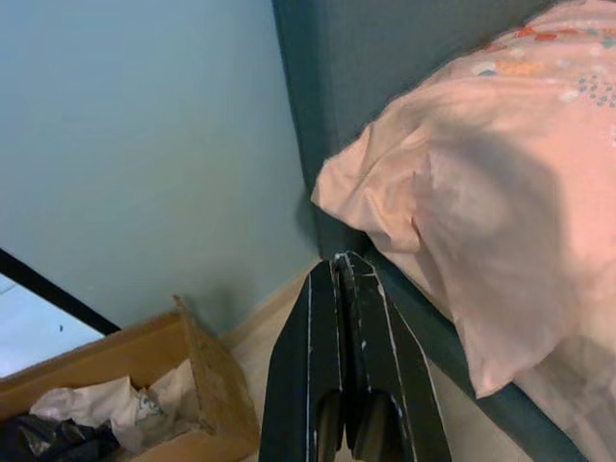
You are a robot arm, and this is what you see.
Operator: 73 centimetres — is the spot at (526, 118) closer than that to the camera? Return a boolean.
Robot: true
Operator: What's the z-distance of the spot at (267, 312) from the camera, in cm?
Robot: 94.5
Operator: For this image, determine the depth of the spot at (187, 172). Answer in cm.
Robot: 54.0
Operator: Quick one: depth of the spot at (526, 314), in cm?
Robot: 41.6
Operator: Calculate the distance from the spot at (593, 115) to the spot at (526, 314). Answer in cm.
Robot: 25.6
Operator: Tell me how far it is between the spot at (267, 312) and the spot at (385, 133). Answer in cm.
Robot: 56.6
